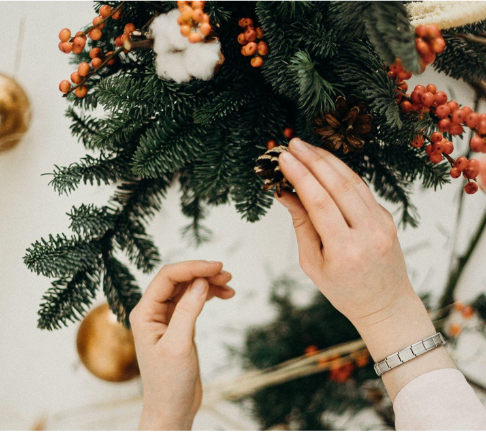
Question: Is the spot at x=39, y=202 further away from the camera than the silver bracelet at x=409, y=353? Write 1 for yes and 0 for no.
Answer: 1

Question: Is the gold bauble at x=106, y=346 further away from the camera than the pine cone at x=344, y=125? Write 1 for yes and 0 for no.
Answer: 1

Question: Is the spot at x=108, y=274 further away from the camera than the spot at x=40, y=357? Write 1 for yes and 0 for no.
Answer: 0

